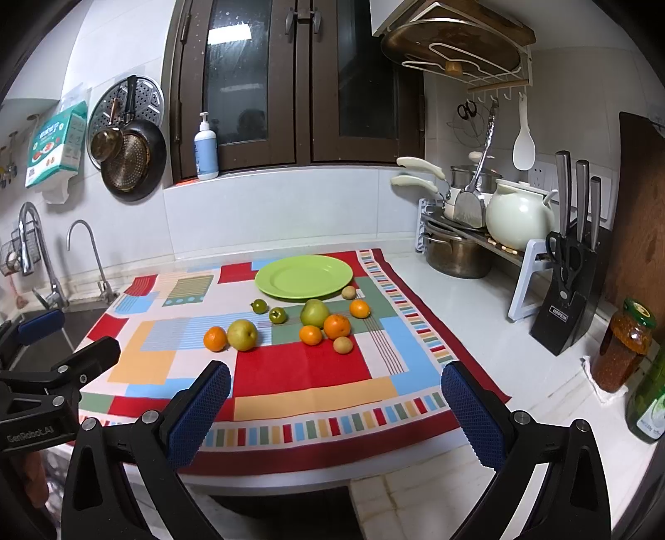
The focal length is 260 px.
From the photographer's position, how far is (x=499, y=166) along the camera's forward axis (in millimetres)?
512

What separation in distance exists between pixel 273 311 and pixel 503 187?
0.482 m

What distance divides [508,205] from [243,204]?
607 millimetres

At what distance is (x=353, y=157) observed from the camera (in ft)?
2.209

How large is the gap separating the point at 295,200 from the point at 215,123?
0.335m

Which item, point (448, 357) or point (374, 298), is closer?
point (448, 357)

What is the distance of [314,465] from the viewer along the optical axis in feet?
0.700

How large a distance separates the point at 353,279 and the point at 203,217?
428mm

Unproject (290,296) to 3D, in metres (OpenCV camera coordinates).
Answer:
(-0.089, 0.022, 0.486)

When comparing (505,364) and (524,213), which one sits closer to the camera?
(505,364)

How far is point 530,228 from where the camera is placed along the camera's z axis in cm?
35.8

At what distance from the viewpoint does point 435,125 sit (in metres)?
0.613

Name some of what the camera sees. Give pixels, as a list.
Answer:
- knife block (566, 314)

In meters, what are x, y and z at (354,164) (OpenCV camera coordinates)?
(0.053, -0.351, 0.681)

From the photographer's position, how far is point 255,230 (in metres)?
0.648

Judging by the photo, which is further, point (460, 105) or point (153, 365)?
point (460, 105)

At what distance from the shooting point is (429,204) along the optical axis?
673 millimetres

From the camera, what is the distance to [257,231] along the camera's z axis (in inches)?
25.67
